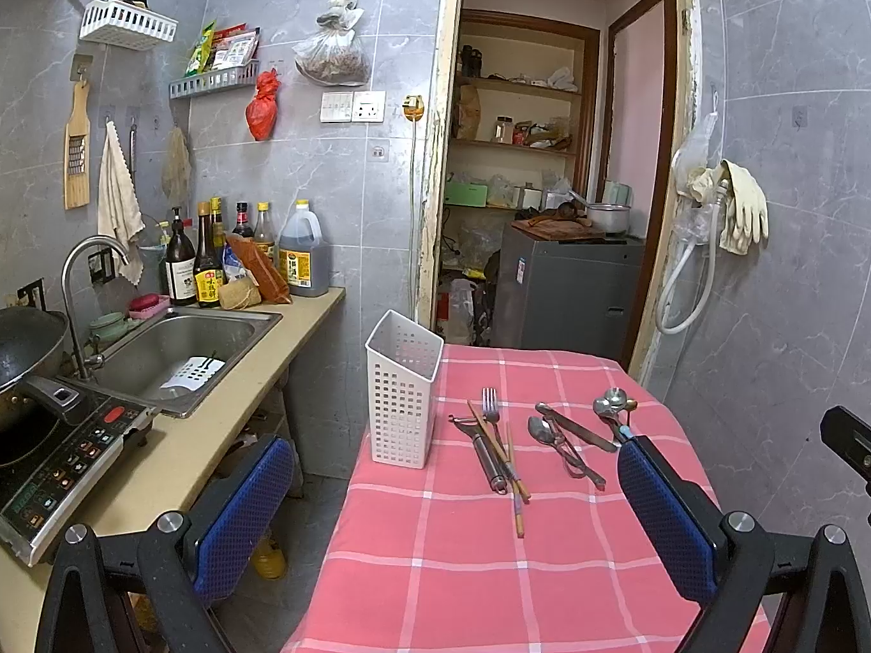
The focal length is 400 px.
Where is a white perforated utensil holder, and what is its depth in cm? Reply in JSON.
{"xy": [401, 392], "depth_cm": 43.2}
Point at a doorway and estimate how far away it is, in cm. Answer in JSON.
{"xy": [567, 166], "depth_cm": 218.3}
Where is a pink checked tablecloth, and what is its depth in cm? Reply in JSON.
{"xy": [492, 585], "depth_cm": 30.7}
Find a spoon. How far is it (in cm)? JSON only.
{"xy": [540, 430], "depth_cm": 55.3}
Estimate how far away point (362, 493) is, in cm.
41.9
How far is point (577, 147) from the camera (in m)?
2.01
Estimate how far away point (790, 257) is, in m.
0.64
